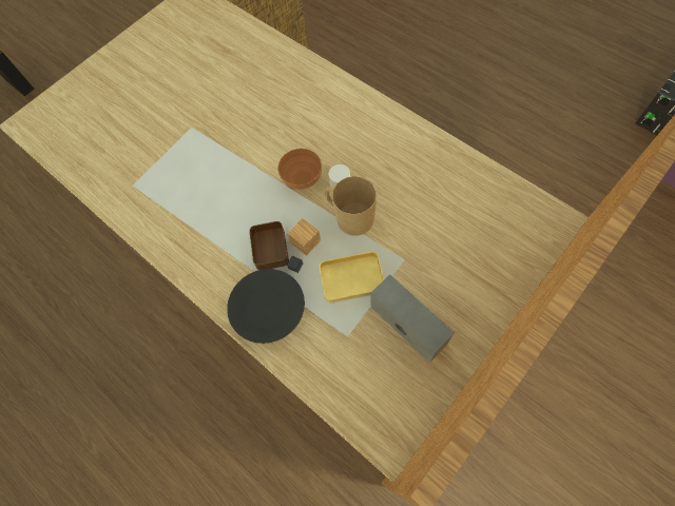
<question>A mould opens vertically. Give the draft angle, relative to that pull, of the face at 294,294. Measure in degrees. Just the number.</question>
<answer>65</answer>
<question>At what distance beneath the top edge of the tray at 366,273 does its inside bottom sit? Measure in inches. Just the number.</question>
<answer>0.7</answer>
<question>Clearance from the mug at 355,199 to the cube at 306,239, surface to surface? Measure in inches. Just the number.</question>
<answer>2.0</answer>
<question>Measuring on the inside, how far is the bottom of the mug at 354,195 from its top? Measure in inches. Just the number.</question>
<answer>4.0</answer>
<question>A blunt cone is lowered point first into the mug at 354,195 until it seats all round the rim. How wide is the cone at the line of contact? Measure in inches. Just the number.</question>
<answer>3.6</answer>
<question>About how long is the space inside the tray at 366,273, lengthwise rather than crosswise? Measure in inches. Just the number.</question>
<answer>5.0</answer>
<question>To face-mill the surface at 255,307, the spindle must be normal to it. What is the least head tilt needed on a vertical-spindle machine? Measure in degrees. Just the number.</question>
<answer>0</answer>
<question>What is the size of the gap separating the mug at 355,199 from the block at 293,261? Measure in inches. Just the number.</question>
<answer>4.6</answer>
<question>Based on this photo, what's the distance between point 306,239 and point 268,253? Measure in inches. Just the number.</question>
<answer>4.1</answer>
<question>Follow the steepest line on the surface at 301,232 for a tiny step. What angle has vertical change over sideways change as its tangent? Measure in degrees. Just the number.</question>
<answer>0</answer>
